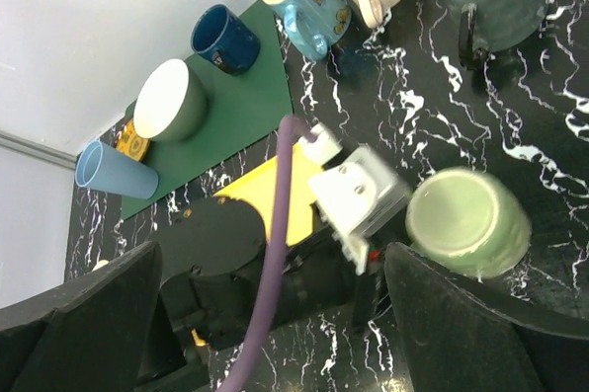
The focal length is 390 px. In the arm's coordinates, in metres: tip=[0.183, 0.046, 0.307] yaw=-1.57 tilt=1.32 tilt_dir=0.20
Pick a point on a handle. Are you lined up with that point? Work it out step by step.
Handle: at (313, 48)
Where the gripper would land if it went straight down: (472, 312)
Error right in the picture ≈ -0.125 m
Error up in the picture ≈ 0.355 m
Picture right, in the arm's axes = (cos(yaw), sin(yaw)) = (cos(-1.57), sin(-1.57)) = (0.001, -1.000)
Picture up, in the arm's axes = (-sin(yaw), cos(yaw)) = (1.000, 0.001)
Move = error right × picture right + error up × picture up = -0.125 × (0.001, -1.000) + 0.355 × (1.000, 0.001) = (0.355, 0.125) m
Target = tip + move = (0.183, 0.046) + (0.355, 0.125) = (0.538, 0.171) m
Length of the move = √(0.355² + 0.125²) = 0.376 m
Lined up (within 0.02 m)? 0.376 ≥ 0.02, so no
